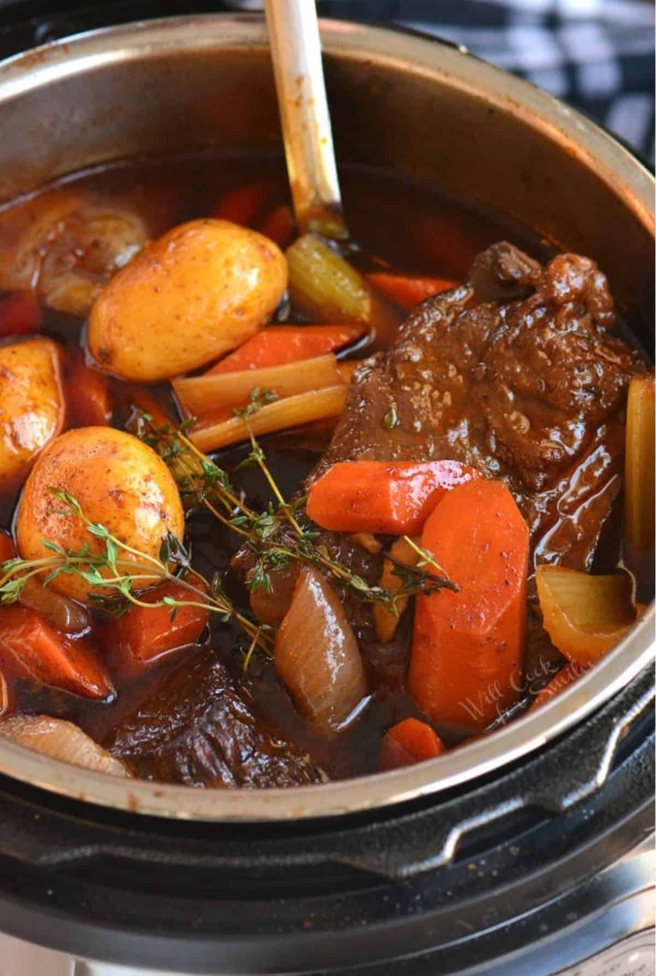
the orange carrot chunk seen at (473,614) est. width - 3 cm
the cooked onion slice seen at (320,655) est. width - 2 cm
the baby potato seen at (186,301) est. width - 4 cm
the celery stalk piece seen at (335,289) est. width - 2 cm
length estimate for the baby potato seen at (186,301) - 7 cm
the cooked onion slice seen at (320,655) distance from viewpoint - 44 cm
